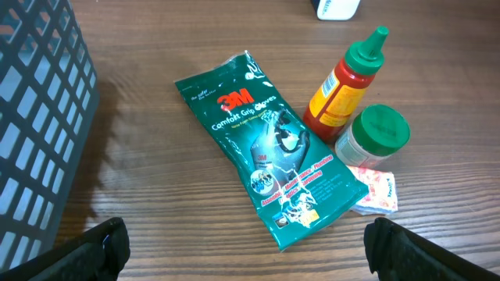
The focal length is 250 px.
Which way should the small jar at 376,136 slide to get farther from the centre of the photo, left or right? Return JSON.

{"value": "right"}

With a gradient filter shading the upper part of the frame, which of the packet at 302,186 or the small jar at 376,136 receives heavier shading? Return JSON.

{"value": "the small jar"}

